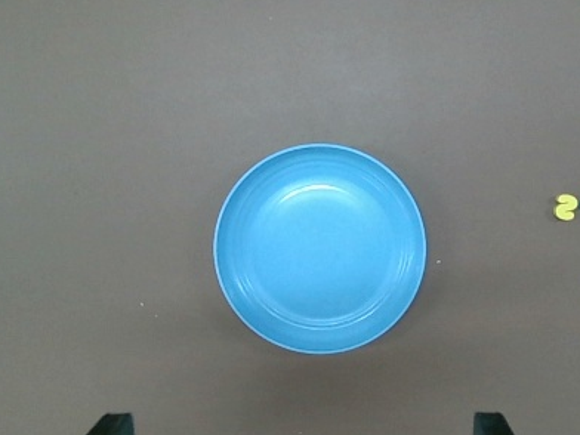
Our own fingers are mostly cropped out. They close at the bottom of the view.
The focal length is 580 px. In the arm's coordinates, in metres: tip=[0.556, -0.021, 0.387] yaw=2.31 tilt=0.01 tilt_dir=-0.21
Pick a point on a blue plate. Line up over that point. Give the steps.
Blue plate: pixel (318, 246)
Where the gripper would land: (334, 236)
Error right in the image ≈ -0.016 m
Error up in the image ≈ -0.010 m
Image right, in the arm's axes = (cos(yaw), sin(yaw)) = (cos(2.31), sin(2.31)) = (-0.674, 0.739)
Image up, in the arm's axes = (-sin(yaw), cos(yaw)) = (-0.739, -0.674)
Move = error right × image right + error up × image up = -0.016 × (-0.674, 0.739) + (-0.010) × (-0.739, -0.674) = (0.018, -0.005) m
Goal = tip + move = (0.556, -0.021) + (0.018, -0.005) = (0.574, -0.026) m
Distance to move = √(0.018² + (-0.005)²) = 0.019 m
Already lined up (within 0.02 m)? 0.019 < 0.02, so yes
